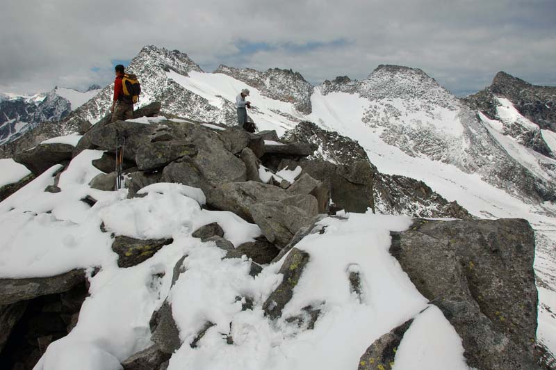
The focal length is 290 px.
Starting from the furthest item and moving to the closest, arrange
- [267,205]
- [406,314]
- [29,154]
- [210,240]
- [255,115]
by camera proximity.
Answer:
1. [255,115]
2. [29,154]
3. [267,205]
4. [210,240]
5. [406,314]

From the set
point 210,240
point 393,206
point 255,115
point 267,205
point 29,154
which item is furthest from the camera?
point 255,115

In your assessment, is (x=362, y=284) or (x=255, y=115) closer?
(x=362, y=284)

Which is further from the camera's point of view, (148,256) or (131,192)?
(131,192)

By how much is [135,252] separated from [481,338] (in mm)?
7793

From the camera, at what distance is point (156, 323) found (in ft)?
20.1

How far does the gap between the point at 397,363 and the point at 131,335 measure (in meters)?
5.26

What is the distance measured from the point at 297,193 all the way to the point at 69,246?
7981mm

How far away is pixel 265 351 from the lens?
4395mm

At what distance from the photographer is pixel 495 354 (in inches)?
143

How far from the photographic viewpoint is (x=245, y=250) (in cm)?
861

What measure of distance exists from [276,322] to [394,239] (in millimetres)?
2950

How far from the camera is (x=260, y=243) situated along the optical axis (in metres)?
8.96

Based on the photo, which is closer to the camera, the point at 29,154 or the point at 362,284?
the point at 362,284

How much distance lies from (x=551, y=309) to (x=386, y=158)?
53.9 metres

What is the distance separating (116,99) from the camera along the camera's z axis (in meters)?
14.5

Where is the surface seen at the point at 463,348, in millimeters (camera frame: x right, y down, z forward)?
(2393, 2097, 3734)

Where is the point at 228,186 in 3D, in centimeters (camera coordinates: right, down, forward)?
(-189, 4, 1103)

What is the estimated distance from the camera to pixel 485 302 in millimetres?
5367

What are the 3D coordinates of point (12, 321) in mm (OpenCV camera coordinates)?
(-6928, 3568, 7582)

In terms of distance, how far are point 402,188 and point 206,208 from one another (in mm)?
39886

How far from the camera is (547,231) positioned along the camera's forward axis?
6544 cm

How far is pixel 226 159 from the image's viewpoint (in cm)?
1288
